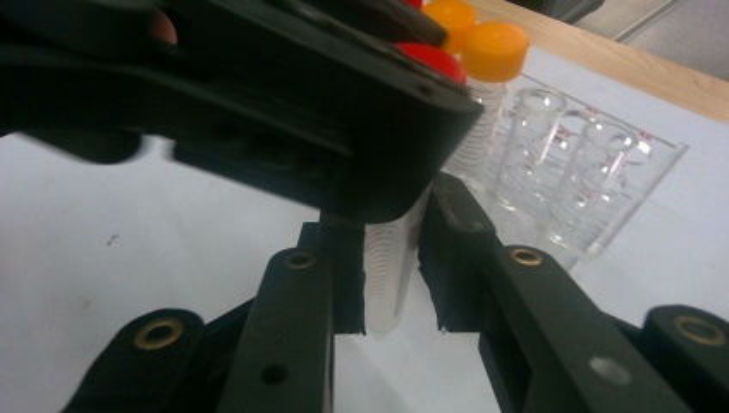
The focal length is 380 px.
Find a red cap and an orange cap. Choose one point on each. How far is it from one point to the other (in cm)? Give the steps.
Red cap: pixel (441, 61), depth: about 8.2 cm
Orange cap: pixel (497, 45), depth: about 12.0 cm
Offset across the image: about 3.3 cm
Depth offset = 12.0 - 8.2 = 3.8 cm
Straight-line distance = sqrt(offset across the image^2 + depth offset^2) = sqrt(3.3^2 + 3.8^2) = 5.0 cm
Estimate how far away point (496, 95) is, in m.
0.130
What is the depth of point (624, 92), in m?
0.297
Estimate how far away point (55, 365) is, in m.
0.181
